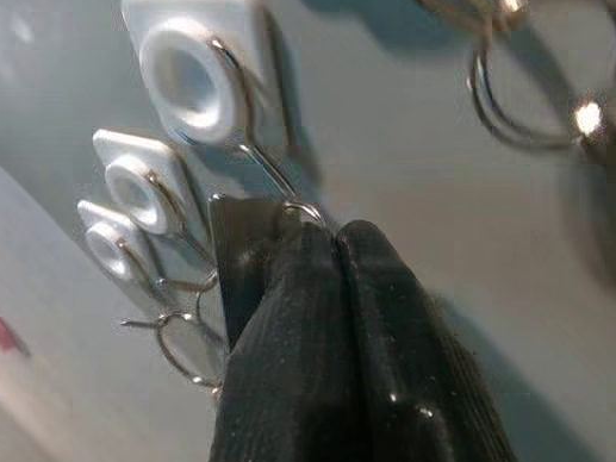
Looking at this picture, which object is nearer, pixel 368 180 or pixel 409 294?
pixel 409 294

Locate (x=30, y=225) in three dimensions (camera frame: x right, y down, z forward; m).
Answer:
(-0.169, -0.003, 0.291)

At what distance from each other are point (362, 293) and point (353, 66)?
4.7cm

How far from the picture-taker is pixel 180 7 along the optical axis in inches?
4.23

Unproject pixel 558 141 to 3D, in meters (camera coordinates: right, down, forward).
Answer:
(0.040, -0.014, 0.078)

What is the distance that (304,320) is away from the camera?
0.066m

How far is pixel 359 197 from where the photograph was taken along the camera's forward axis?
4.46 inches

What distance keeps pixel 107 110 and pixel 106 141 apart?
0.036ft

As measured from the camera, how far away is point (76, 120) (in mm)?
175

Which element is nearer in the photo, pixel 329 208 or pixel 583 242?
pixel 583 242

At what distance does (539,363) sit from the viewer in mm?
113

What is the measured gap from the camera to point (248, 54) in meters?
0.105

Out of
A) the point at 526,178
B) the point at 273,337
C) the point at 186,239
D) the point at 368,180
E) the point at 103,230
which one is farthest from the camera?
the point at 103,230

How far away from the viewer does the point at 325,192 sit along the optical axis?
118 millimetres

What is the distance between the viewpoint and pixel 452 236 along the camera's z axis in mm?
105

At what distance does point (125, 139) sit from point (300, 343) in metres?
0.118

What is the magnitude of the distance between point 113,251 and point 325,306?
0.177m

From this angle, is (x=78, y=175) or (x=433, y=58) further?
(x=78, y=175)

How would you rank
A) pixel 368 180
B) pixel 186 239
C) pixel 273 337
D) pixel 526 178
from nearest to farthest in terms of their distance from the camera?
1. pixel 273 337
2. pixel 526 178
3. pixel 368 180
4. pixel 186 239

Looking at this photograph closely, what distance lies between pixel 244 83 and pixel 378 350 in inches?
2.87

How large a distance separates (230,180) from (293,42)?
1.98 inches

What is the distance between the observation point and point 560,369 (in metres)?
0.110

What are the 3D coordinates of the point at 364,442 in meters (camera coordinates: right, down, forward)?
(0.007, 0.027, 0.063)
